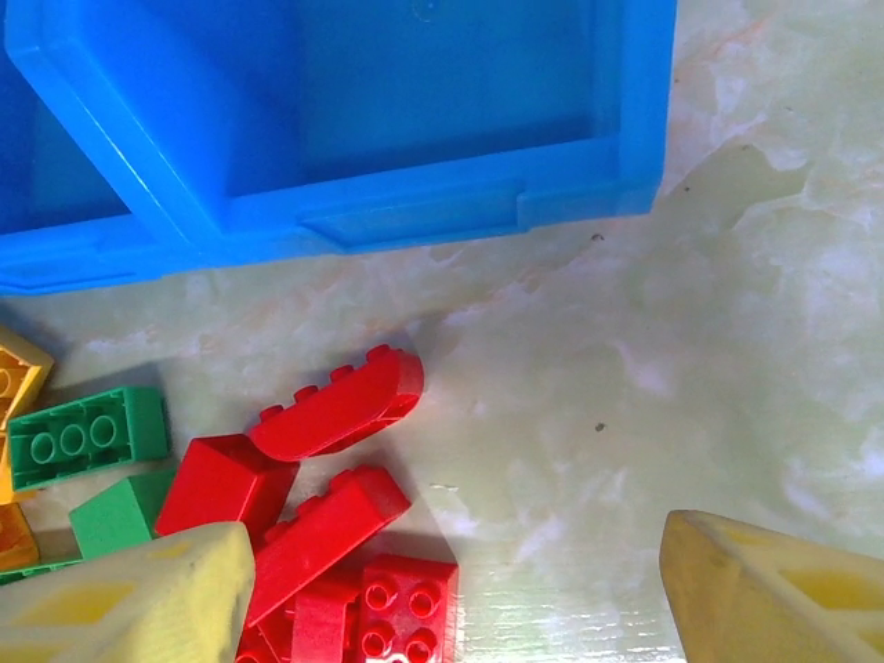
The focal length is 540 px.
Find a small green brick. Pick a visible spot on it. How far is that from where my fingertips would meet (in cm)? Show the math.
Where the fingertips would meet: pixel (456, 543), depth ≈ 9.3 cm
Small green brick: pixel (115, 521), depth ≈ 20.6 cm
Ahead = object depth − fingertip depth = 20.6 − 9.3 = 11.3 cm
Right of the fingertips ≈ -13.0 cm
Down from the fingertips ≈ 3.7 cm
Total distance = √(ahead² + right² + down²) = √(11.3² + (-13.0)² + 3.7²) = 17.6 cm
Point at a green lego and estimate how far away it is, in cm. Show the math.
Position in the image: (108, 428)
Edges: (11, 454), (163, 417)
Size in the image = √((163 − 11)² + (454 − 417)²) = 156 px
True size ≈ 6.9 cm
Depth = focal length × true size / size in the image = 540 × 6.9 / 156 = 23.9 cm
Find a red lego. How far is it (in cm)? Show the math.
Position in the image: (366, 399)
Edges: (264, 451), (422, 364)
Size in the image = √((422 − 264)² + (451 − 364)²) = 180 px
True size ≈ 6.6 cm
Depth = focal length × true size / size in the image = 540 × 6.6 / 180 = 19.8 cm
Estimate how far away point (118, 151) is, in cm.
15.7
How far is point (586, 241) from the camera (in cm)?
20.8
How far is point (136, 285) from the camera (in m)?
0.26
